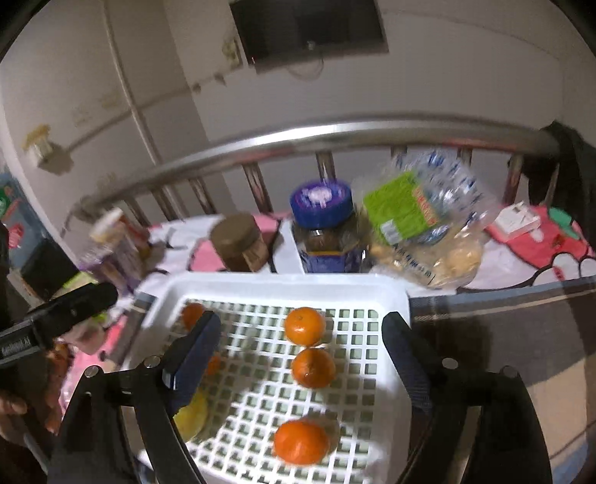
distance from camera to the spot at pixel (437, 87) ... 97 cm
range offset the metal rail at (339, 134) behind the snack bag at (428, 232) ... 13 cm
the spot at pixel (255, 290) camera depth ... 28 cm
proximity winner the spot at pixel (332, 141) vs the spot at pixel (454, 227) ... the spot at pixel (454, 227)
